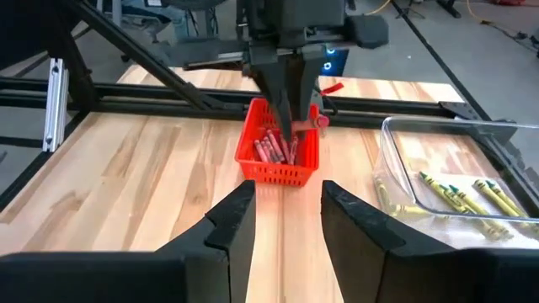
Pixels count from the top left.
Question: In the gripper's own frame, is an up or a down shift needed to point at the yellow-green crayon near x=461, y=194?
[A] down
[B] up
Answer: [A] down

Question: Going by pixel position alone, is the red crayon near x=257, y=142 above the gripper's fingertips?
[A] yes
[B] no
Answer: [A] yes

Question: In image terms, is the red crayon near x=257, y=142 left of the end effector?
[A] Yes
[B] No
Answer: [A] Yes

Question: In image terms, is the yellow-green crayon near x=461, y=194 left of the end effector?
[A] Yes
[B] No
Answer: [B] No

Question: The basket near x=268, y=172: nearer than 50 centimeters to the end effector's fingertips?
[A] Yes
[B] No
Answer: [A] Yes

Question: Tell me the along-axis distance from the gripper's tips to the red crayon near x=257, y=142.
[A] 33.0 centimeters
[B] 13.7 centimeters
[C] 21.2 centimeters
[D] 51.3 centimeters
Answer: [A] 33.0 centimeters

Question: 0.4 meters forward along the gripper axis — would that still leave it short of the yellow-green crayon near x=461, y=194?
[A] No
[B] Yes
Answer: [A] No

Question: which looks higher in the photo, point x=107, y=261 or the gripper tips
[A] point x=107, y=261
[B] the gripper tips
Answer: [B] the gripper tips

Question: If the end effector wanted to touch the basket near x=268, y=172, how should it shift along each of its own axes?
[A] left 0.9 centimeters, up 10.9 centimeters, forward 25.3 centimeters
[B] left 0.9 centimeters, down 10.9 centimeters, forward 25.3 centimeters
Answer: [B] left 0.9 centimeters, down 10.9 centimeters, forward 25.3 centimeters

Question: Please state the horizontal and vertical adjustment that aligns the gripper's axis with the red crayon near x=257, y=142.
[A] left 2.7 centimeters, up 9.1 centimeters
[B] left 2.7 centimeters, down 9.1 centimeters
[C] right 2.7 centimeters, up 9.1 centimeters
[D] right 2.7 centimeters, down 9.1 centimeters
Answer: [B] left 2.7 centimeters, down 9.1 centimeters

